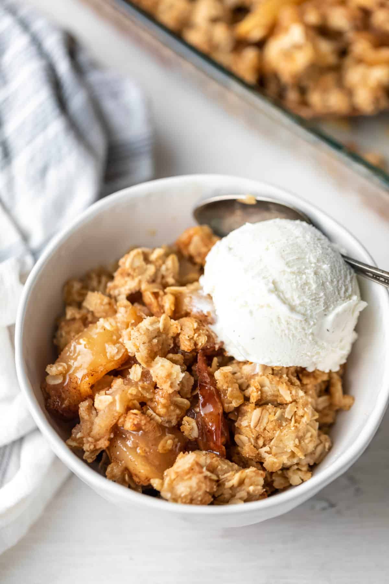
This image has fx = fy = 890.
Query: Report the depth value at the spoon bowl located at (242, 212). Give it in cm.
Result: 33.8
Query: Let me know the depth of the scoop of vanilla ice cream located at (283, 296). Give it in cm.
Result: 29.9
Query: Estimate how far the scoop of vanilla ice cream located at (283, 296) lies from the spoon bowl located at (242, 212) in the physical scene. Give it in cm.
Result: 5.1
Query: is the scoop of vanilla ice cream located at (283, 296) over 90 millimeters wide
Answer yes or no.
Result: no
